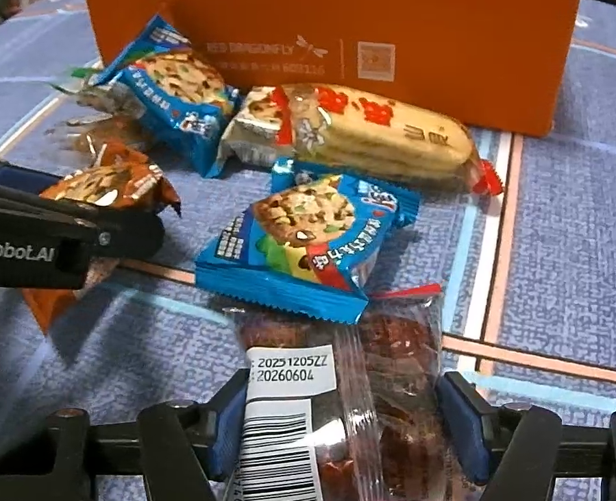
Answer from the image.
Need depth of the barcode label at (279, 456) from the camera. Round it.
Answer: The distance between the lens and the barcode label at (279, 456) is 11 cm.
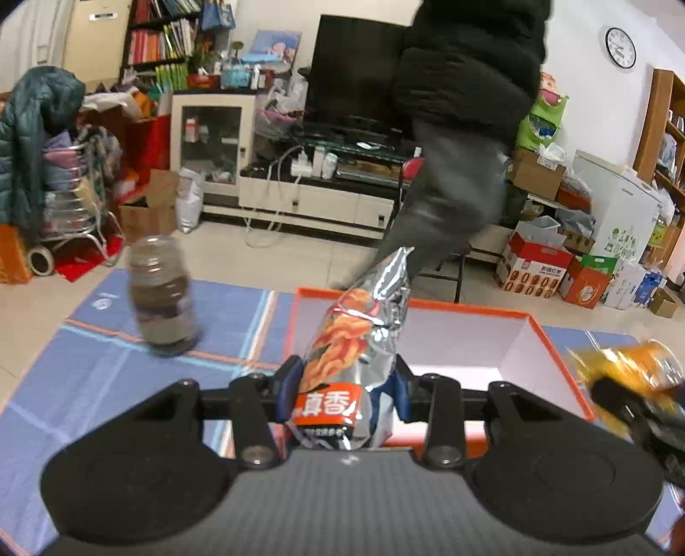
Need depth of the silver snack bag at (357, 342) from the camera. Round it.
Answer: The distance between the lens and the silver snack bag at (357, 342) is 13 cm.
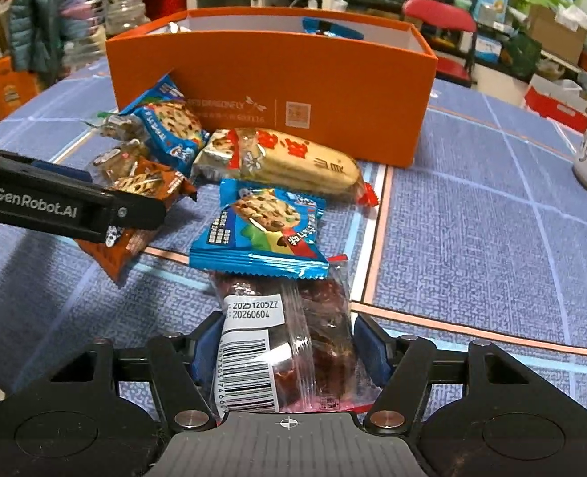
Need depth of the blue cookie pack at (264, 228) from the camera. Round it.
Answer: The distance between the lens and the blue cookie pack at (264, 228) is 17 cm.
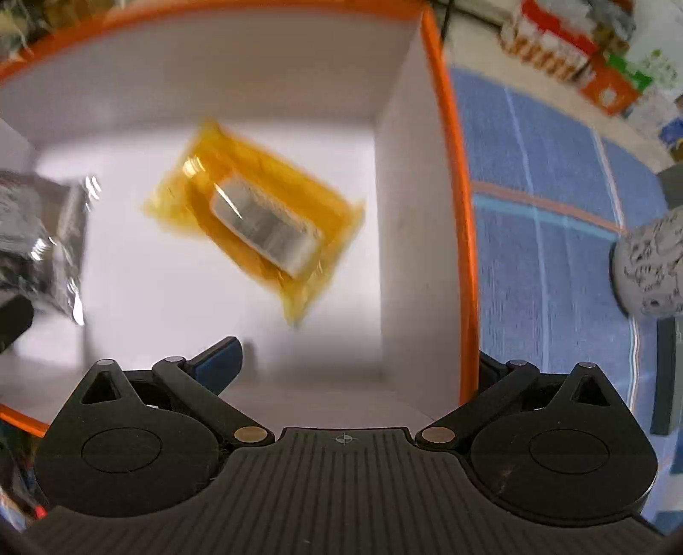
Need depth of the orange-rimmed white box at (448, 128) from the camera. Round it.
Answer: The distance between the lens and the orange-rimmed white box at (448, 128) is 11 cm.
